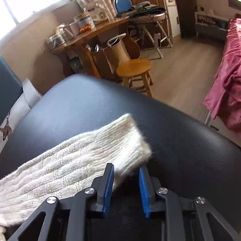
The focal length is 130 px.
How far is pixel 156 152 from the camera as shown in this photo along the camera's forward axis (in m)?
0.138

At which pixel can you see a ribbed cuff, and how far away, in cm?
(129,136), 15.2 cm

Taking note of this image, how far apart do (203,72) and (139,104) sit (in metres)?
1.095

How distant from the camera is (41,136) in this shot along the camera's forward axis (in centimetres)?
22.9

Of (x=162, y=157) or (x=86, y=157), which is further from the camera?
(x=86, y=157)

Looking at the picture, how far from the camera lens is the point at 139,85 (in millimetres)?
1003

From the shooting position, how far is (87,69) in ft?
2.755

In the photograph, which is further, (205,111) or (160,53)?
(160,53)

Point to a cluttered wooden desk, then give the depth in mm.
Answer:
[91, 36], 643 mm

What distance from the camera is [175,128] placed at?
0.485ft

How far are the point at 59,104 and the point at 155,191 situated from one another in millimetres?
273

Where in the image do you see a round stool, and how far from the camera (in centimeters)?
(134,68), 82.4 centimeters

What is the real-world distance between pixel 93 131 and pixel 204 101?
1.649ft

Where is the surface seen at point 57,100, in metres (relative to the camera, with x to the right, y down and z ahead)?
(-0.159, -0.053, 0.287)

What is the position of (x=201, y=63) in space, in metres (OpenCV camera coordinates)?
(0.796, -0.600, 0.991)

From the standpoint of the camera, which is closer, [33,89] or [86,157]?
[86,157]

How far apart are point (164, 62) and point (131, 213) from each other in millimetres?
1328

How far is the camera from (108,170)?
10.3 cm

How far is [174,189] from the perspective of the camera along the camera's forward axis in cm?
10.7

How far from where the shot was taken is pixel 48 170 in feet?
0.536
